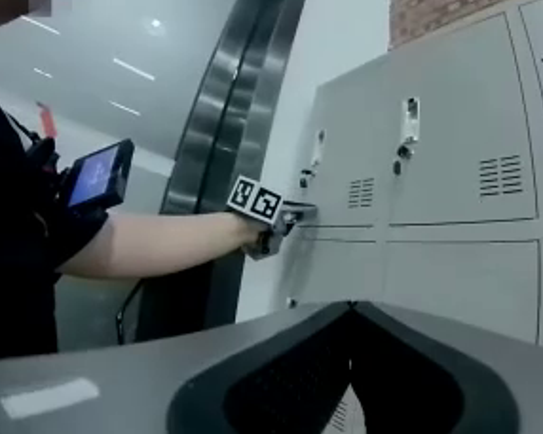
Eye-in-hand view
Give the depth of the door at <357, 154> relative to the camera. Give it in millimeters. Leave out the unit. 610
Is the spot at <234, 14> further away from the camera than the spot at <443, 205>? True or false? True
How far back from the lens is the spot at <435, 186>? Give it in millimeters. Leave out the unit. 425
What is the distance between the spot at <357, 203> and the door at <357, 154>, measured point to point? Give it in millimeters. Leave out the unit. 119
